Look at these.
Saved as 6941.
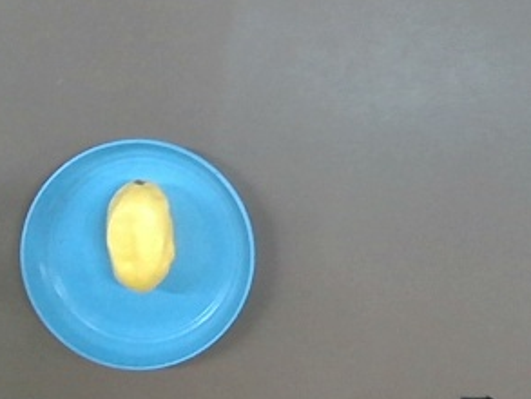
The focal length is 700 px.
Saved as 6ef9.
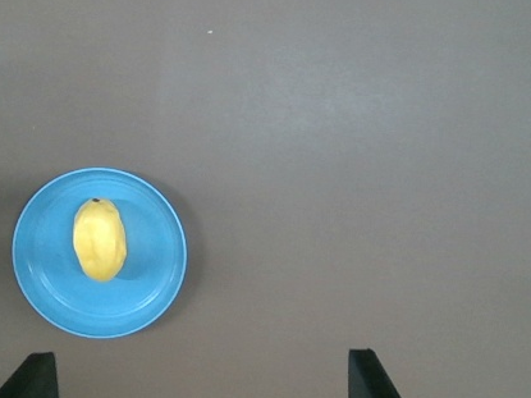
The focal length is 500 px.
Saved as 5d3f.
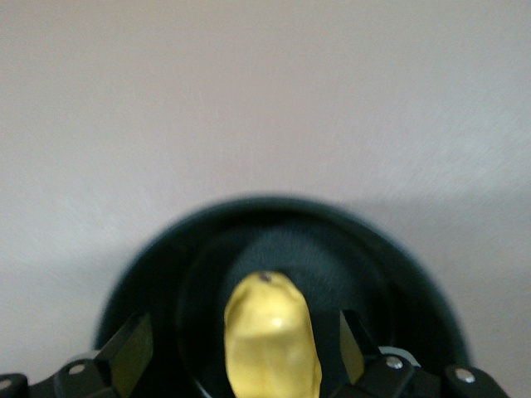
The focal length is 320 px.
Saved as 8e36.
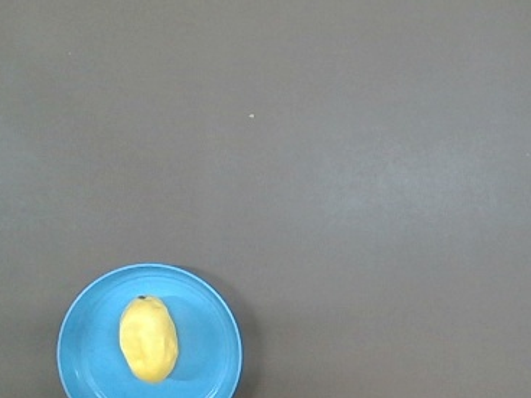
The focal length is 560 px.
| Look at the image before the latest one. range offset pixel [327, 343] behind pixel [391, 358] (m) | 0.11 |
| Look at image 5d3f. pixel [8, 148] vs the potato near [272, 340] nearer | potato near [272, 340] |
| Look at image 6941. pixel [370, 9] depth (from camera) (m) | 0.60 |
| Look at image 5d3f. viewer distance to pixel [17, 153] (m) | 0.26 |
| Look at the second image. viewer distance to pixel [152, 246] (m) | 0.57 |
